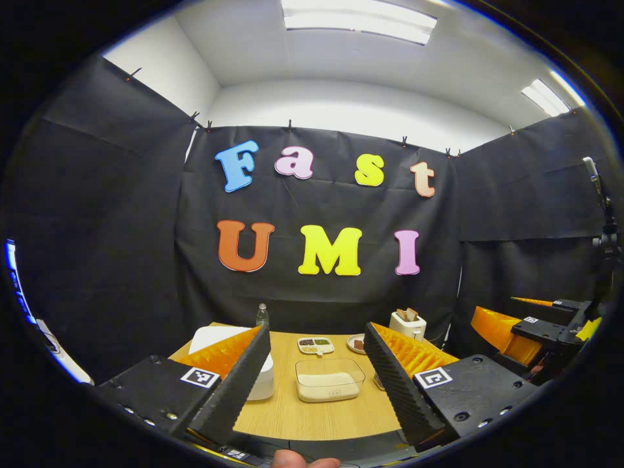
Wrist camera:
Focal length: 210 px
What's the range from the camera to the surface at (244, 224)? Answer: That's 107.4 cm.
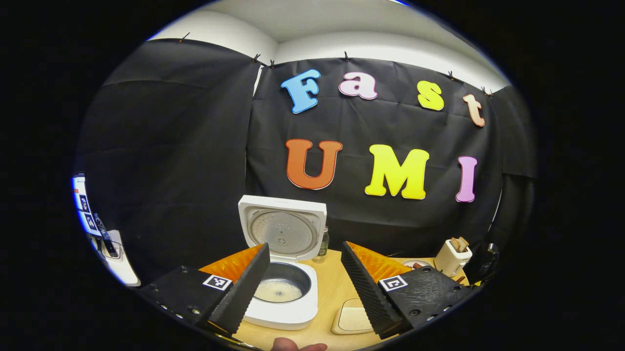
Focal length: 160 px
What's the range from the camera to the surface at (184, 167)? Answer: That's 57.2 cm.
